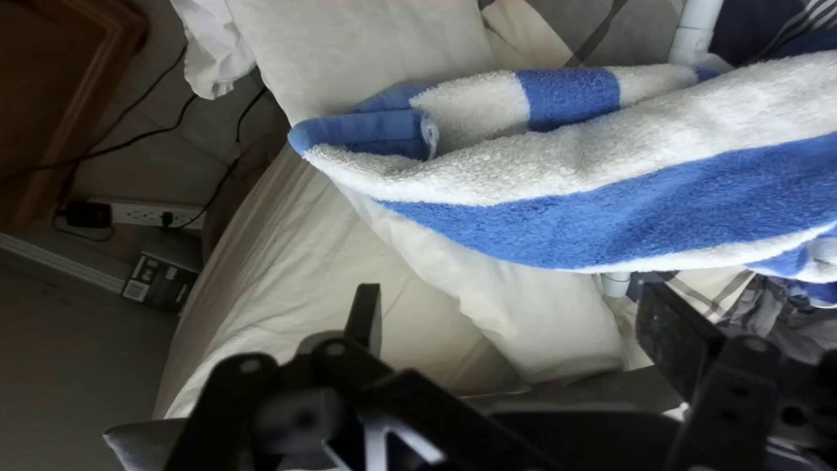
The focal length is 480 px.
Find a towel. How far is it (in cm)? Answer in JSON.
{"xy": [649, 167], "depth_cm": 32.5}
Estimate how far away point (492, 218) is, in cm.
31.1
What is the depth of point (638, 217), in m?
0.35
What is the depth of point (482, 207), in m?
0.30
